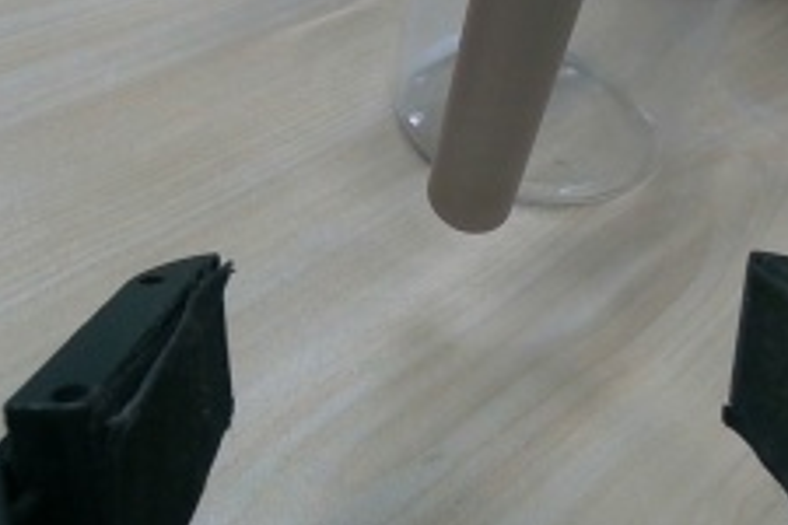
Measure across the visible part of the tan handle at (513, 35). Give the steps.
Physical size ~ 1.7 cm
Endpoints: (468, 17), (563, 55)
Size in pixels = sqrt((563 - 468)**2 + (55 - 17)**2) = 102 px
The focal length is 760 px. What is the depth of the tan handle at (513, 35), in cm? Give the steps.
Depth = focal length * physical size / size in pixels = 760 * 1.7 / 102 = 12.7 cm
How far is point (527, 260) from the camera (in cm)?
18.7
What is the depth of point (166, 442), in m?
0.08
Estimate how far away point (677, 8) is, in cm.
15.9
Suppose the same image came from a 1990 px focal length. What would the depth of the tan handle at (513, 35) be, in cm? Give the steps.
Depth = focal length * physical size / size in pixels = 1990 * 1.7 / 102 = 33.2 cm
